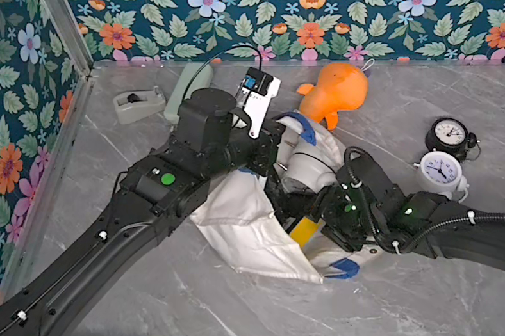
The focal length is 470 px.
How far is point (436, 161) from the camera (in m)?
1.009
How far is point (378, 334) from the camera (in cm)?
82.7
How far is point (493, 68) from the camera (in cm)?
122.9
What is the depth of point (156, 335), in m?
0.828
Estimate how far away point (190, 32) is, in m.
1.197
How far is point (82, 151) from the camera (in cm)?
108.4
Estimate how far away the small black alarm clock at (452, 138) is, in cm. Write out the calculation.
Opposite edges: (427, 132), (478, 144)
True size ≈ 12.0 cm
Apparent size = √((478 - 427)² + (144 - 132)²) = 52 px
Distance from the camera = focal length · true size / apparent size = 470 · 12.0 / 52 = 108.5 cm
